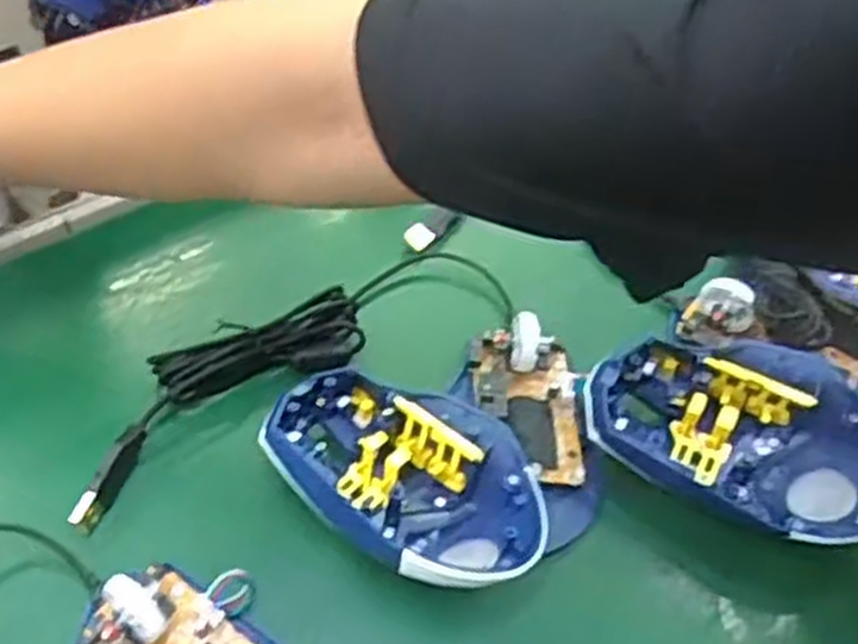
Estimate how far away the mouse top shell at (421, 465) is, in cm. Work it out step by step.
Opposite edges: (284, 394), (542, 557)
Real size ≈ 12.6 cm
Size in pixels = sqrt((542 - 284)^2 + (557 - 394)^2) = 305 px
Focal length ≈ 910 px
Distance from the camera = focal length * real size / size in pixels = 910 * 12.6 / 305 = 37.6 cm
